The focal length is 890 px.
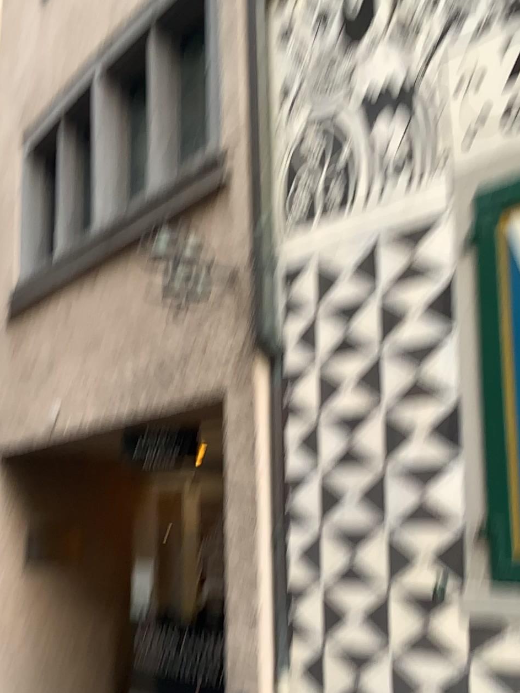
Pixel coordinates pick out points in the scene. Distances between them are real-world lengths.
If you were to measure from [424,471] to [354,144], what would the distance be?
1603 mm

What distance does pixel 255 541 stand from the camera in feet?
14.5

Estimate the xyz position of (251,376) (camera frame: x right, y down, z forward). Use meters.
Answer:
(-0.04, 0.16, 4.57)

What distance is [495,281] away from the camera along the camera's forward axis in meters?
3.54

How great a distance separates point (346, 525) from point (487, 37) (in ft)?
7.17

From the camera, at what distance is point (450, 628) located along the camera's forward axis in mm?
3503

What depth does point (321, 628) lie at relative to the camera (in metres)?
4.03

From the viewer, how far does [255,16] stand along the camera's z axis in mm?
4928

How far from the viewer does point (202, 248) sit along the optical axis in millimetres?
4992

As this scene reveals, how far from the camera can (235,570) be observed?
455 cm

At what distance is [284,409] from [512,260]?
1384mm

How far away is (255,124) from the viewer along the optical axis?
15.9 feet

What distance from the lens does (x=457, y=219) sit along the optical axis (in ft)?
12.4

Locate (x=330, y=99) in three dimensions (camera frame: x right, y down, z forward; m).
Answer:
(0.35, -1.22, 4.44)

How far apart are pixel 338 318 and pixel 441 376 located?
2.19 ft

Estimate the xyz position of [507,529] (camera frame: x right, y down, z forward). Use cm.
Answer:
(96, 71, 337)
